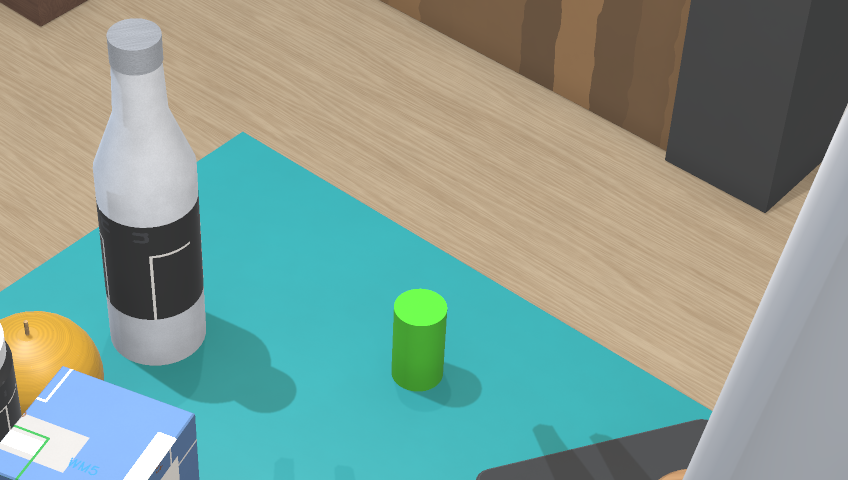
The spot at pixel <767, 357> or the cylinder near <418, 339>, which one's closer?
spot at pixel <767, 357>
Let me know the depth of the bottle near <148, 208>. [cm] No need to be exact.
106
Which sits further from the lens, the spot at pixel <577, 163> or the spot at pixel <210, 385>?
spot at pixel <577, 163>
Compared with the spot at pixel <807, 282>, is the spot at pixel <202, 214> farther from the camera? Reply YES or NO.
YES
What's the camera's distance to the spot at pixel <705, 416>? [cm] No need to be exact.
114
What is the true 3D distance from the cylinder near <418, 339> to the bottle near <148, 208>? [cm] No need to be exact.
18
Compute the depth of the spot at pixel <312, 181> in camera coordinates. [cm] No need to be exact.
129
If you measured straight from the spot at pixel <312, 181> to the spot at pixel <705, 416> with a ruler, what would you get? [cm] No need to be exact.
33
